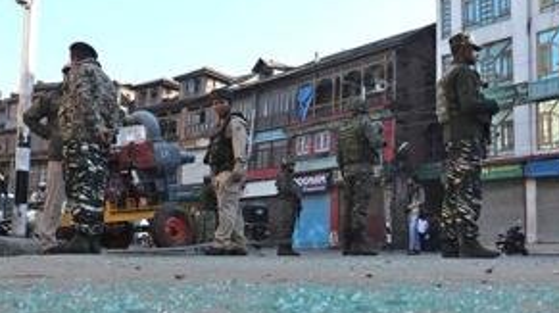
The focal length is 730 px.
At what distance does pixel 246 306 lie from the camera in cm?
202

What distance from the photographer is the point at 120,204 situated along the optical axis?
11.3 metres

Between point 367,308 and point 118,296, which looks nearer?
point 367,308

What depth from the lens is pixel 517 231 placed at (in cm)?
1982

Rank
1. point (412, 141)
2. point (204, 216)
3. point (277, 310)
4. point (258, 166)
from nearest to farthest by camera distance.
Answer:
point (277, 310) < point (204, 216) < point (412, 141) < point (258, 166)

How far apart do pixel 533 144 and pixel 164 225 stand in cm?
1633

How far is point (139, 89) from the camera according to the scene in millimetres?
45637

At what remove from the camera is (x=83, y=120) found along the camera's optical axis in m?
6.64

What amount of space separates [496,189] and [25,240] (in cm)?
1858

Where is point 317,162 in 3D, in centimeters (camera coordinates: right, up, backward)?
(170, -26, -3163)

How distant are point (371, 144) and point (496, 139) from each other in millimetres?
17169

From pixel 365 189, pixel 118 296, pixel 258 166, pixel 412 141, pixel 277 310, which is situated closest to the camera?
pixel 277 310

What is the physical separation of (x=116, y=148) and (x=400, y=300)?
9.78 meters

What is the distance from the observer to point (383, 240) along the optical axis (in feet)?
90.3

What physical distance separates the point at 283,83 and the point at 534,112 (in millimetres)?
13965

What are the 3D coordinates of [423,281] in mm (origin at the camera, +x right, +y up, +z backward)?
(606, -524, -3015)

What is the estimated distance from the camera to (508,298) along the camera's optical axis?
2.16m

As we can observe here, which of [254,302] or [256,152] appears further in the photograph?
[256,152]

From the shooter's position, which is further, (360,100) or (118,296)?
(360,100)

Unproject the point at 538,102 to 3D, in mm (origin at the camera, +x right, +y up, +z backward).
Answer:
(8565, 1777, -23565)

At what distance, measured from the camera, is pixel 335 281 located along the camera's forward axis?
3.10 m

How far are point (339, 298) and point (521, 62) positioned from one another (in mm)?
23812

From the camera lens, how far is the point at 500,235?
2302 cm
